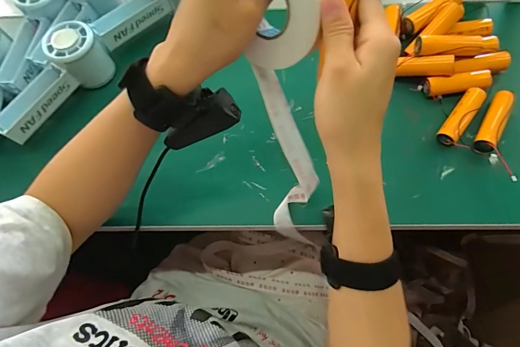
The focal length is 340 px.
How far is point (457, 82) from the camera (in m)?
0.382
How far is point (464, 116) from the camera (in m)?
0.369
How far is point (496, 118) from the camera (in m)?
0.368
